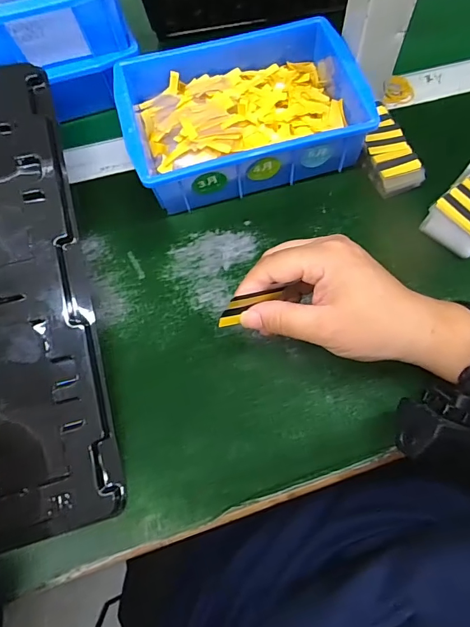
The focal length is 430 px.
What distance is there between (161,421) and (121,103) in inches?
9.78

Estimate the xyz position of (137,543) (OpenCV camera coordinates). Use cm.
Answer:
(-6.0, 14.3, 29.7)

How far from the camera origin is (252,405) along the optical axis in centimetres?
31.9

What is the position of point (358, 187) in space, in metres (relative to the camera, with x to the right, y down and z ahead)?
(0.112, -0.114, 0.365)

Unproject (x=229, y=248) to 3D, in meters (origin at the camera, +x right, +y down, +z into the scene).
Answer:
(-0.004, -0.055, 0.357)

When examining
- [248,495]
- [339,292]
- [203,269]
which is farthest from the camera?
[203,269]

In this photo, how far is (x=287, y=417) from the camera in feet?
1.027

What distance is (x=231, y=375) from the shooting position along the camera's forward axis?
32.7 cm

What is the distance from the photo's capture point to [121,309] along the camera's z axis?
0.348 m

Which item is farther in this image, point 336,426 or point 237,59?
point 237,59

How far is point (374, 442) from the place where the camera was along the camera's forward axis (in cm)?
30.2

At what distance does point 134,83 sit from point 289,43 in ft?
0.487

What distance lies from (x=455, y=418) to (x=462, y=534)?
0.063 metres

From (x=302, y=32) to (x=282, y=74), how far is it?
4.2 centimetres

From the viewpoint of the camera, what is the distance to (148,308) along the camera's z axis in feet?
1.137

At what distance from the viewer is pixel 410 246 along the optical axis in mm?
341

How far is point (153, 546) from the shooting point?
29.6 centimetres

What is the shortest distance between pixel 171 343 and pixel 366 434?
15.7cm

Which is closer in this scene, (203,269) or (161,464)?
(161,464)

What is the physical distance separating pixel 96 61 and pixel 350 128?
0.226 m

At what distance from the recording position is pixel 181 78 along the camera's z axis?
0.370m

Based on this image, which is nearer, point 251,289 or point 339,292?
point 339,292

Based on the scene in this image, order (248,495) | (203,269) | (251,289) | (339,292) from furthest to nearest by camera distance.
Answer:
1. (203,269)
2. (248,495)
3. (251,289)
4. (339,292)
